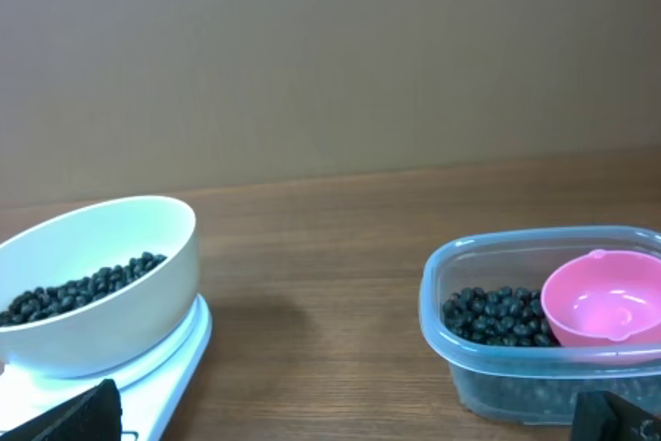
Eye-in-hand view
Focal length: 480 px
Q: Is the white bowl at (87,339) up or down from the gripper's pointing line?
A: down
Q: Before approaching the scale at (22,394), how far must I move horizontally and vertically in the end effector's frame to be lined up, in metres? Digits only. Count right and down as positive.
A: -0.230, 0.165
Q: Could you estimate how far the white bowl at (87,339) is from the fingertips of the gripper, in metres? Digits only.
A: 0.250
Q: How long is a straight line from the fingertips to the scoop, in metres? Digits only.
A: 0.259
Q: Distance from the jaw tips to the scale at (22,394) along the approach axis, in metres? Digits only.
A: 0.179
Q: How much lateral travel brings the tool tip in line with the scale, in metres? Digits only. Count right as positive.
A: -0.230
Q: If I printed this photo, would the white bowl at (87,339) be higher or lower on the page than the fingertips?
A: higher
